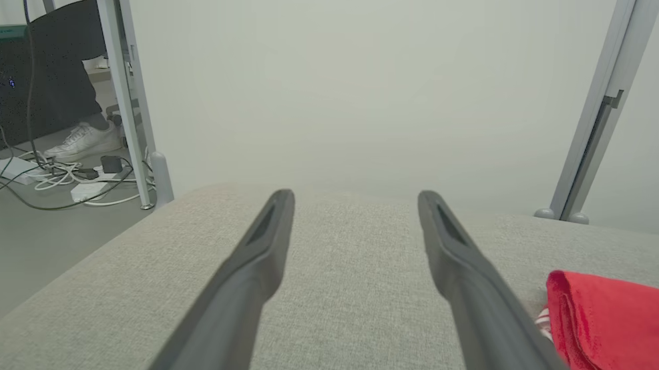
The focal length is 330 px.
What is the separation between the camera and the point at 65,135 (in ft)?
5.184

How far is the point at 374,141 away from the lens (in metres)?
0.733

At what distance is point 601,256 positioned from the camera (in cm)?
32.4

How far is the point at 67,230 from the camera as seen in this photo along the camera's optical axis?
3.853 ft

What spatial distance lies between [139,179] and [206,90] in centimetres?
51.6

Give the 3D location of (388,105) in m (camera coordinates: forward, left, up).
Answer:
(0.689, -0.128, 0.172)

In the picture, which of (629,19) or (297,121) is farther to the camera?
(297,121)

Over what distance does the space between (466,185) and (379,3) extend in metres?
0.421

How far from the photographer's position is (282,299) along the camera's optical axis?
0.921 ft

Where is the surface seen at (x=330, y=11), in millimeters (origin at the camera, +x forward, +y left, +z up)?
(646, -4, 348)

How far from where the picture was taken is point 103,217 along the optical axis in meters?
1.237

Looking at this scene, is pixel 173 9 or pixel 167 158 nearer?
pixel 173 9

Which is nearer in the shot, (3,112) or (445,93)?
(445,93)

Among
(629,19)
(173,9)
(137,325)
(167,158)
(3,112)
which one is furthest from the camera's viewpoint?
(3,112)

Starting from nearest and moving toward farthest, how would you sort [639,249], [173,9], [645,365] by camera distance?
[645,365] < [639,249] < [173,9]

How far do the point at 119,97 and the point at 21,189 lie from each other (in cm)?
72.1

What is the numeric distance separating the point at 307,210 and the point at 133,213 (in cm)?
106.2

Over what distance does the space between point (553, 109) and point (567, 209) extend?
0.794 feet

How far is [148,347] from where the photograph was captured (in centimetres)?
24.8

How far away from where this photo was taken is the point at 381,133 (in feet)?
2.362

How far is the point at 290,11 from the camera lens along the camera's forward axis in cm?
67.1

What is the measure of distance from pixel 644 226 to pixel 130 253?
36.41 inches

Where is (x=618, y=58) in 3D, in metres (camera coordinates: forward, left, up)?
(0.523, -0.526, 0.232)
